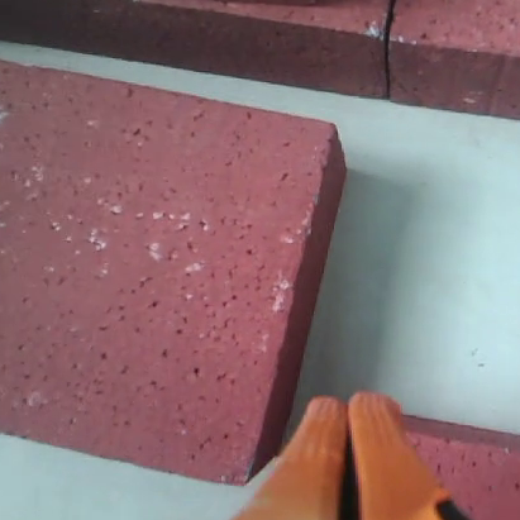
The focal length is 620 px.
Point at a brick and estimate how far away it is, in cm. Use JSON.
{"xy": [141, 230], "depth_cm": 19.9}
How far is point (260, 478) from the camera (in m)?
0.233
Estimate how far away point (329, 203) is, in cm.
22.1
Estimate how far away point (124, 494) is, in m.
0.236
